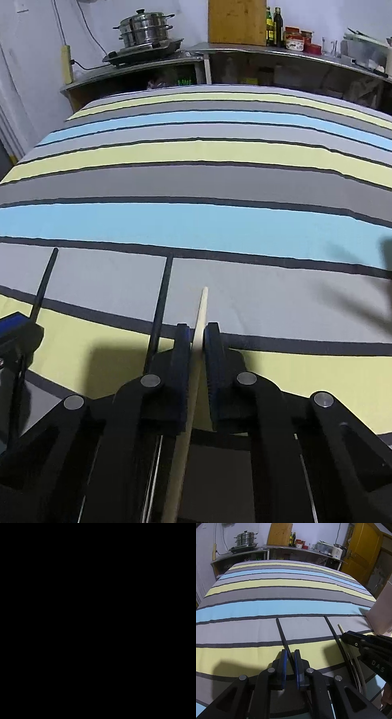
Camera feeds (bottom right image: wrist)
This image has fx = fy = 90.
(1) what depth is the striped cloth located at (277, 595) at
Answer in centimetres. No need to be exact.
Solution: The range from the camera to the striped cloth located at (277, 595) is 21 cm.
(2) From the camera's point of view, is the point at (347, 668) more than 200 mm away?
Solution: no
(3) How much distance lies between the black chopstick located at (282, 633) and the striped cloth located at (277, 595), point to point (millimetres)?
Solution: The 3D distance between the black chopstick located at (282, 633) and the striped cloth located at (277, 595) comes to 101 mm.
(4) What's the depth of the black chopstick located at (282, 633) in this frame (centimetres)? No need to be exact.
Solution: The black chopstick located at (282, 633) lies at roughly 15 cm from the camera.
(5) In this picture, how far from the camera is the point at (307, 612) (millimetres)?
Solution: The camera sees the point at (307, 612) at a depth of 185 mm.
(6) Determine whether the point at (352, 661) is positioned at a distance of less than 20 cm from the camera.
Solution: yes
